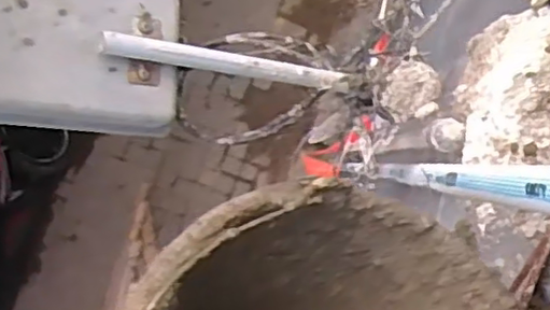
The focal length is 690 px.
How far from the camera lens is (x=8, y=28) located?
605mm

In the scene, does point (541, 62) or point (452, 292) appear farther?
point (541, 62)

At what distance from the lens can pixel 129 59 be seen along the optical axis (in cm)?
64.0

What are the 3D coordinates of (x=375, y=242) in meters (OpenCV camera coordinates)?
(0.061, 0.053, 0.412)

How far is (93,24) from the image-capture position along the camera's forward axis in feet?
2.085

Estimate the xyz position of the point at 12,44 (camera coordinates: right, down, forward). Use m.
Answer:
(-0.211, -0.087, 0.607)

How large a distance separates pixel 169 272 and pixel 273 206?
0.070 metres

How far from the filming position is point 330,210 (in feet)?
1.258

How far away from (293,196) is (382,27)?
1.445 ft

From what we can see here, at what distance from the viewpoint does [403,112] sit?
0.720 metres

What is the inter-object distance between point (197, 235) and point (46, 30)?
1.174ft

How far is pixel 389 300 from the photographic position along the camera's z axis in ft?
1.433

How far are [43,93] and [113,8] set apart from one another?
9.6cm

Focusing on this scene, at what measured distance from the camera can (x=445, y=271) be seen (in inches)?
16.35

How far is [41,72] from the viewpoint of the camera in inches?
24.42

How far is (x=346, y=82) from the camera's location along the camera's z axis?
2.462 ft

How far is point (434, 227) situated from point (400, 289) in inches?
2.06

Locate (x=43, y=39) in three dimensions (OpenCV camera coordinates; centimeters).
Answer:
(-19.0, -9.4, 62.0)

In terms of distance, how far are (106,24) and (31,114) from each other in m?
0.101
